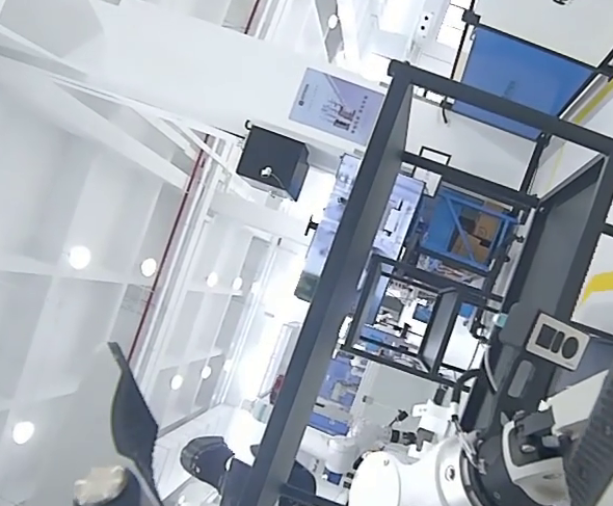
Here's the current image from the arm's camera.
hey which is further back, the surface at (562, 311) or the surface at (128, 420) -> surface at (562, 311)
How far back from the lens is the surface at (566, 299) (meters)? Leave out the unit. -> 0.659
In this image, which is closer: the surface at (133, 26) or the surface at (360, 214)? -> surface at (360, 214)
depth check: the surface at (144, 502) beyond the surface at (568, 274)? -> No.
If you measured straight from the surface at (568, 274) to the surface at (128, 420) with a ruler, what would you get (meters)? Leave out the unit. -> 0.693
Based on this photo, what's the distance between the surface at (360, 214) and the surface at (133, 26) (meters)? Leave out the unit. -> 3.791
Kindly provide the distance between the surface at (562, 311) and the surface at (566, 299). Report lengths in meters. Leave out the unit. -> 0.018
